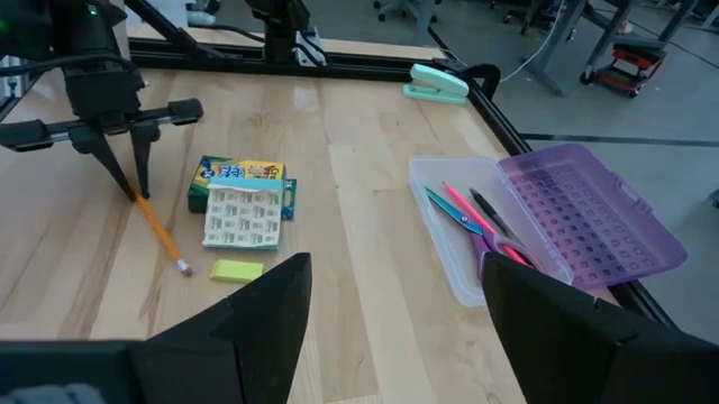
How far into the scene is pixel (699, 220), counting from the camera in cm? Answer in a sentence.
Pixel (699, 220) appears at a camera distance of 192.6cm.
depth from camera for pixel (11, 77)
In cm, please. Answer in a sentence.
The z-distance from the camera to pixel (11, 77) is 49.9cm.
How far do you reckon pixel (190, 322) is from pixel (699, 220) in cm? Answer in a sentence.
Taking depth into account, pixel (190, 322) and pixel (699, 220) are 261.3cm apart.
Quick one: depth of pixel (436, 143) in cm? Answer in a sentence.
Pixel (436, 143) appears at a camera distance of 58.3cm.
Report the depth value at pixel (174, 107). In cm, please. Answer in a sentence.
From where the picture was taken, pixel (174, 107) is about 39.7cm away.
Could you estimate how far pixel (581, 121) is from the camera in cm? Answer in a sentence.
Measured from the camera, pixel (581, 121) is 250.0cm away.
